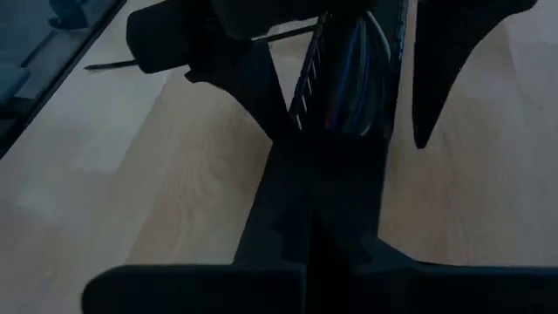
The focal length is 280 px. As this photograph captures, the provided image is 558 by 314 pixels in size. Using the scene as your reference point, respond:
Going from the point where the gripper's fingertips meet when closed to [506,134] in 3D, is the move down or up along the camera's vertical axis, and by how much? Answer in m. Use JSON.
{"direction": "up", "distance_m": 0.031}

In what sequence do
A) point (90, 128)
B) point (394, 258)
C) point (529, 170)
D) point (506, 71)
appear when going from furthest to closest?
point (90, 128), point (506, 71), point (529, 170), point (394, 258)

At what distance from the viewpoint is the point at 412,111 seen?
0.17m

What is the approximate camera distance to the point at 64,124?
224mm

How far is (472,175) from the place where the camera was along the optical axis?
0.15 metres

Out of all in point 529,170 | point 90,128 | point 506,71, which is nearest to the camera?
point 529,170

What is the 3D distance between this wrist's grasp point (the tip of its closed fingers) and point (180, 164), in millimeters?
109

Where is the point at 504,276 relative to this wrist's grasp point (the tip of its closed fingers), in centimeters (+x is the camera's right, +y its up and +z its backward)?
(1.7, 0.4, 7.5)

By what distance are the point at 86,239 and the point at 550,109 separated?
283mm

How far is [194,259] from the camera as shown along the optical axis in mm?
156

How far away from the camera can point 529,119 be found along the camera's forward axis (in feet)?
0.51

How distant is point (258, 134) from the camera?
0.19m

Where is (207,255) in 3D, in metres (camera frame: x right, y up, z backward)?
(-0.040, -0.054, -0.156)

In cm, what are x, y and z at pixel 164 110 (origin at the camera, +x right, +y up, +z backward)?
(-8.5, 3.6, -21.0)

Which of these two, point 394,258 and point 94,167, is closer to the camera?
point 394,258

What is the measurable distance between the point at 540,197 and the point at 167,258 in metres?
0.20

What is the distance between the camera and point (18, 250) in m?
0.18

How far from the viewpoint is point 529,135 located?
5.95 inches

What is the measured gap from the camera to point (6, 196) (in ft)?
0.66

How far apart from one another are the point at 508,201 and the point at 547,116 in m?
0.06

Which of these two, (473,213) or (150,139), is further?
(150,139)

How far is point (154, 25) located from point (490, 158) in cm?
18.5

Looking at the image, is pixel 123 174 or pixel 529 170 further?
pixel 123 174

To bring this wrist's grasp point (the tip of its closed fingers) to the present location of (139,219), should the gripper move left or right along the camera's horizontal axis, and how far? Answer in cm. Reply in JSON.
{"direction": "left", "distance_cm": 9.7}

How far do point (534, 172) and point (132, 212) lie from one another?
0.23m

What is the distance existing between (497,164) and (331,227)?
125 millimetres

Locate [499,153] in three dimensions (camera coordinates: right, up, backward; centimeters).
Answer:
(11.9, 0.3, -15.0)
